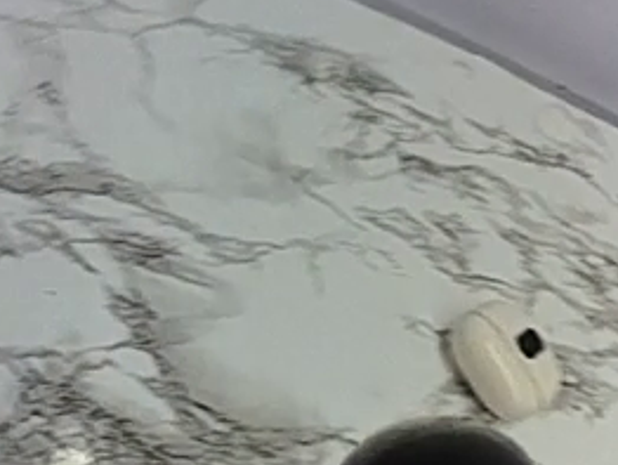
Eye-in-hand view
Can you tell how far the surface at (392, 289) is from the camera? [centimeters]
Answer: ~34.8 cm.
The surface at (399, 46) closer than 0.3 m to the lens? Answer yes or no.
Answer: No.
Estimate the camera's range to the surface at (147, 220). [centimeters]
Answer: ~30.5 cm.
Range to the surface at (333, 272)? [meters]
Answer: ~0.337 m.
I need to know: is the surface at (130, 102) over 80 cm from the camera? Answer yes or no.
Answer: No.
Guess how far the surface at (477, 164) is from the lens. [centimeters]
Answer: ~43.2 cm.
